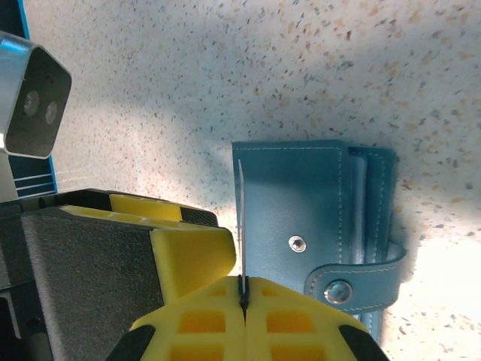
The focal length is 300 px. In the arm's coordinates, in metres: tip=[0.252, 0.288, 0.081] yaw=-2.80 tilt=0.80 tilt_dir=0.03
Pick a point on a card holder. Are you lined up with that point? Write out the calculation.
Card holder: at (318, 195)
Going straight down, the gripper lands at: (334, 237)
Error right in the picture ~ -0.008 m
Error up in the picture ~ 0.019 m
Picture right, in the arm's axes = (cos(yaw), sin(yaw)) = (cos(-2.80), sin(-2.80)) = (-0.942, -0.335)
Picture up, in the arm's axes = (-sin(yaw), cos(yaw)) = (0.335, -0.942)
Move = error right * picture right + error up * picture up = -0.008 * (-0.942, -0.335) + 0.019 * (0.335, -0.942) = (0.014, -0.015) m
Target = tip + move = (0.252, 0.288) + (0.014, -0.015) = (0.266, 0.273) m
Length of the move = sqrt(0.014**2 + (-0.015)**2) = 0.021 m
Lined up (within 0.02 m)? 0.021 >= 0.02, so no
